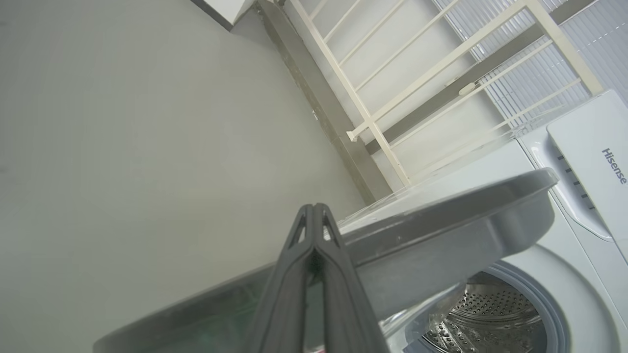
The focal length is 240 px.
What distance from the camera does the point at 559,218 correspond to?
34.7 cm

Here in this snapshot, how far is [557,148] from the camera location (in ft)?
1.099

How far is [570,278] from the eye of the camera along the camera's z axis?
0.342 meters
